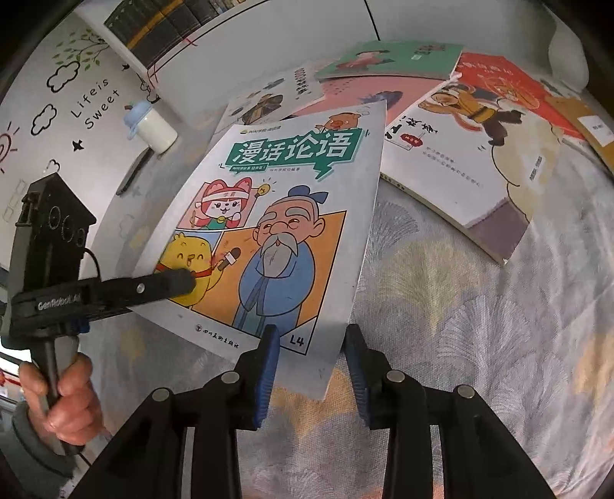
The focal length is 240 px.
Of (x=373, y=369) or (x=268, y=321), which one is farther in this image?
(x=268, y=321)

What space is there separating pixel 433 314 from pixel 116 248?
0.442 metres

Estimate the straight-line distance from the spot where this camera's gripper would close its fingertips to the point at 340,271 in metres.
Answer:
0.038

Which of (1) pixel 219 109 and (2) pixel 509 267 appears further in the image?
(1) pixel 219 109

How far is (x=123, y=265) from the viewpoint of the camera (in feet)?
0.858

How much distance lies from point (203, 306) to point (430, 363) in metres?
0.143

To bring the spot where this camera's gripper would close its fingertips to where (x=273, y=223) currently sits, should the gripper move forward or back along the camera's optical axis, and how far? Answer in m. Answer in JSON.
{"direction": "forward", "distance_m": 0.029}

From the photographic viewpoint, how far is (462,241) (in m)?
0.113

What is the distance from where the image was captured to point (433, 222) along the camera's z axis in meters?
0.125

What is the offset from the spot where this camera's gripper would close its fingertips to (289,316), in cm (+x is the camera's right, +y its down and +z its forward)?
(-1.2, -0.9, 0.3)

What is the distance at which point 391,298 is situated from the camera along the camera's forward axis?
11.9 centimetres

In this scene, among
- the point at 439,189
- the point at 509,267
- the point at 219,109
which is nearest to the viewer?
the point at 509,267

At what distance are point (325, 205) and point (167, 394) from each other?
0.136m

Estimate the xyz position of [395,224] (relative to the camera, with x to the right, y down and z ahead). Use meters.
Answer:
(0.051, -0.027, 0.133)

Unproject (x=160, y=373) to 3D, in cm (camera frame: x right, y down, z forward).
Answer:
(-13.0, 9.1, 16.2)

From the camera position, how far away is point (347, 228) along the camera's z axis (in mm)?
139

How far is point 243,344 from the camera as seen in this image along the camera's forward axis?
0.133 metres

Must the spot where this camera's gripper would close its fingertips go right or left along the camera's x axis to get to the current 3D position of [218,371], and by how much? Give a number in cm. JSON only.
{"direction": "left", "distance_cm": 6.3}

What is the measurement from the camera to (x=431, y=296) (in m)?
0.111

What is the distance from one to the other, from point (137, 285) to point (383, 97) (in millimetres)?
260

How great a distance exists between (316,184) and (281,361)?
11.8cm

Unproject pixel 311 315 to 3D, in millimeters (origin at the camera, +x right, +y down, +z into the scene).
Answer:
(1, 26, 129)

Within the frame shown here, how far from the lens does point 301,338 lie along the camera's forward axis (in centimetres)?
12.6

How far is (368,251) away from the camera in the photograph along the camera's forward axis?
13.4 centimetres

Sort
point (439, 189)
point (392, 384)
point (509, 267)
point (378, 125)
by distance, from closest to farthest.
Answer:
point (392, 384)
point (509, 267)
point (439, 189)
point (378, 125)

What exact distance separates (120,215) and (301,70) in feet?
1.476

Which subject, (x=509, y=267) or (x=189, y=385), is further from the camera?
(x=189, y=385)
